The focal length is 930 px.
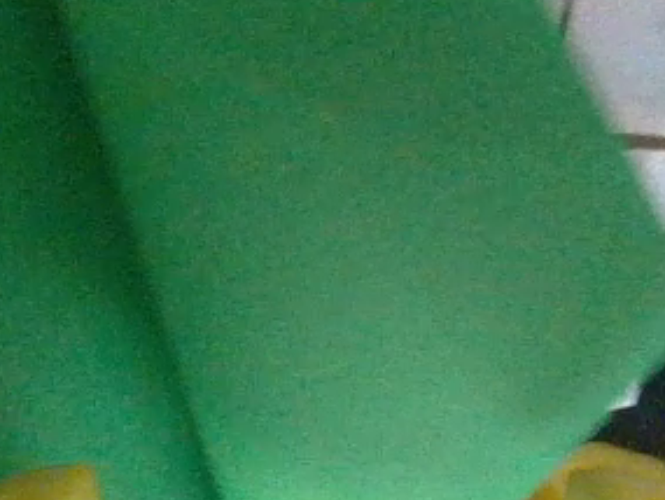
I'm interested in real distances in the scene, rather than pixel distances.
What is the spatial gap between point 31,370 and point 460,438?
0.048 metres

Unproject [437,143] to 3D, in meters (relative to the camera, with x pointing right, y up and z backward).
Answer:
(0.010, 0.010, -0.086)

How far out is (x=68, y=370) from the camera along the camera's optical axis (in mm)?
104

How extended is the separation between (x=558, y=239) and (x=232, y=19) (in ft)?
0.123

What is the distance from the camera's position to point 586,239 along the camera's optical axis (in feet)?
0.292

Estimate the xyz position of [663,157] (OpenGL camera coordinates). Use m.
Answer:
(0.095, 0.027, -0.266)

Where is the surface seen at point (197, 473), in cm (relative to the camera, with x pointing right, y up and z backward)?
(-1.8, -2.9, -12.4)

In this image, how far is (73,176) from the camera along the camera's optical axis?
100mm

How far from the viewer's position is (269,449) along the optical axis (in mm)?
110

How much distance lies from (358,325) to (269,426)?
1.9 centimetres

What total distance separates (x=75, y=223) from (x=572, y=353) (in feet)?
0.179

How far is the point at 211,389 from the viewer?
0.108 m

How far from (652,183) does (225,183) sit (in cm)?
19.8

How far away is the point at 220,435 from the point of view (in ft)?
0.369

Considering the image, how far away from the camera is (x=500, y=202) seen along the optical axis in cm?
8.8

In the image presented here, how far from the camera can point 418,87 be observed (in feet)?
0.275

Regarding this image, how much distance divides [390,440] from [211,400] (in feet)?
0.070

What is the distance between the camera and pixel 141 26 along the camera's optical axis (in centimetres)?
8.6
